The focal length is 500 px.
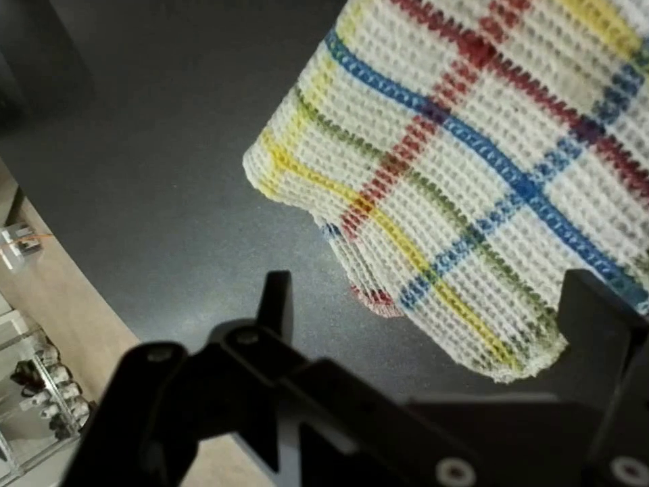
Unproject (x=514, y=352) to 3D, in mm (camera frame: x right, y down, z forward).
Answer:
(80, 46, 206)

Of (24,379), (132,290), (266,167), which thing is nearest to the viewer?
(266,167)

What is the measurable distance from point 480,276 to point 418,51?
0.091 m

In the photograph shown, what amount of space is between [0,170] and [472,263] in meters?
2.469

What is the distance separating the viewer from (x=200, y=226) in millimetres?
336

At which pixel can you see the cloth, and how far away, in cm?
[495,148], 17.3 cm

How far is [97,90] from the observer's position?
13.92 inches

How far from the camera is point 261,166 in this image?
0.751 feet

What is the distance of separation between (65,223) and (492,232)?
0.444 m

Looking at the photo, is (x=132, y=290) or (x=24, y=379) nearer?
(x=132, y=290)

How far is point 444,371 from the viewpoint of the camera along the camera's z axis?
24.3 cm

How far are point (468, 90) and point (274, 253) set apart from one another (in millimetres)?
161

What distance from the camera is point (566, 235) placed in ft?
0.555

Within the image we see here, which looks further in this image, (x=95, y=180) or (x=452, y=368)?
(x=95, y=180)

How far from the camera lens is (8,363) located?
364.9cm

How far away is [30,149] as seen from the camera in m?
0.479

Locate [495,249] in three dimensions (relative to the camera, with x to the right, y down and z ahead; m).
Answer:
(0.066, 0.002, 0.190)

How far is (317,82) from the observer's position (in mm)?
190
